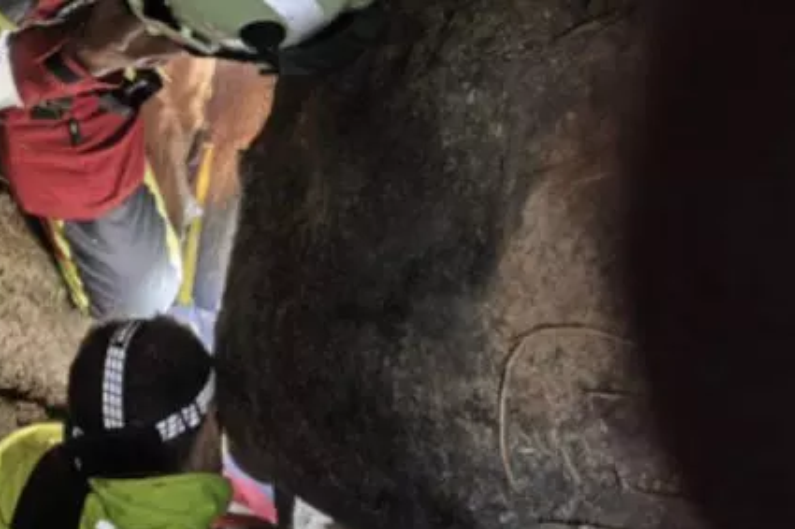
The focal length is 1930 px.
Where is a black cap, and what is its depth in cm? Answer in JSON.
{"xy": [141, 391], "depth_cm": 322.5}
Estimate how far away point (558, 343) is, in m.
2.60
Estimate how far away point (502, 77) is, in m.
2.73
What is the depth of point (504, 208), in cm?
268.9
